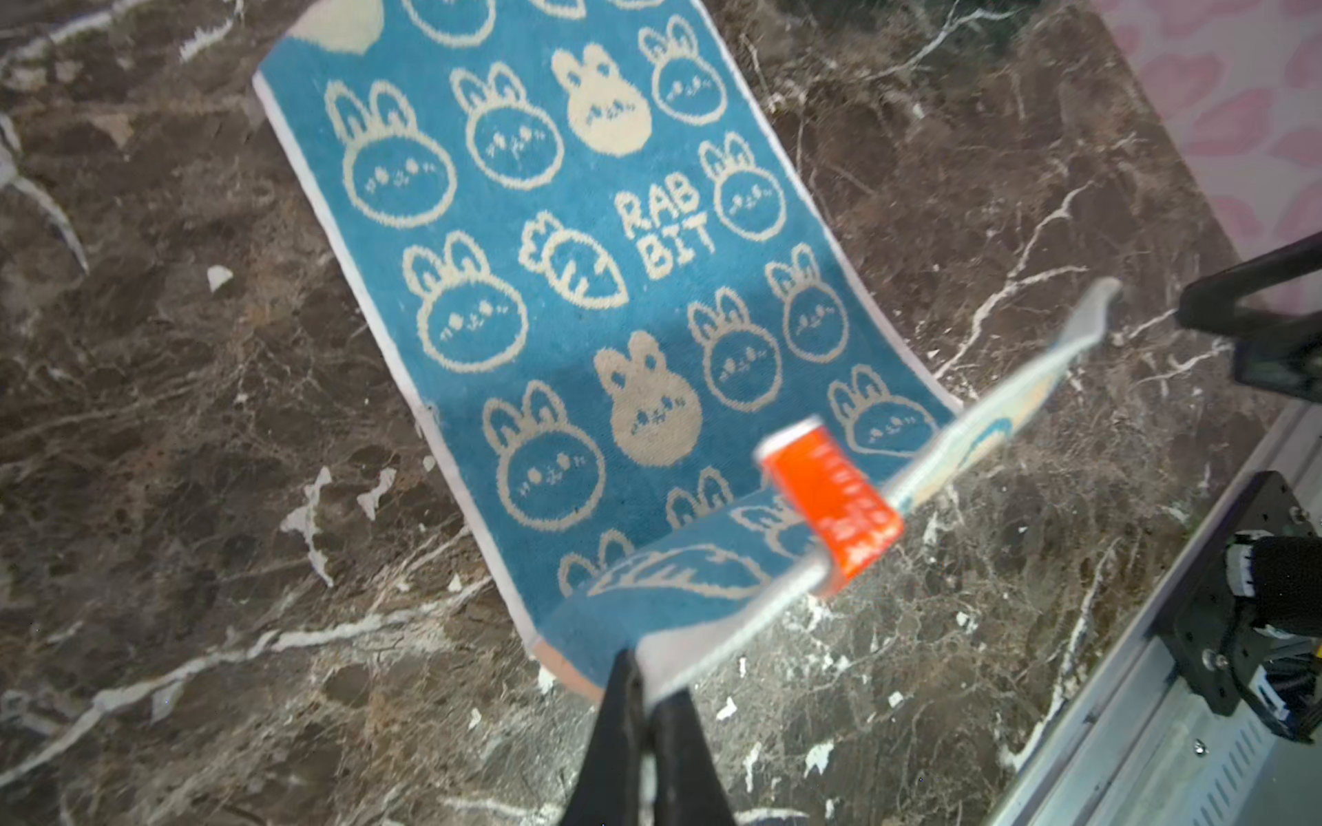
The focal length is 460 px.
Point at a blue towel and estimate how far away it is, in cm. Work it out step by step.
Position in the image: (613, 297)
Opposite edges: (395, 378), (789, 161)
Apparent size = √((789 − 395)² + (378 − 161)²) = 450 px
True size ≈ 26.1 cm
Depth = focal length × true size ÷ apparent size = 460 × 26.1 ÷ 450 = 26.7 cm
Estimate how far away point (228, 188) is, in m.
0.207
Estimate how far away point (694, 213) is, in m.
0.271
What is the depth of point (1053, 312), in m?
0.346
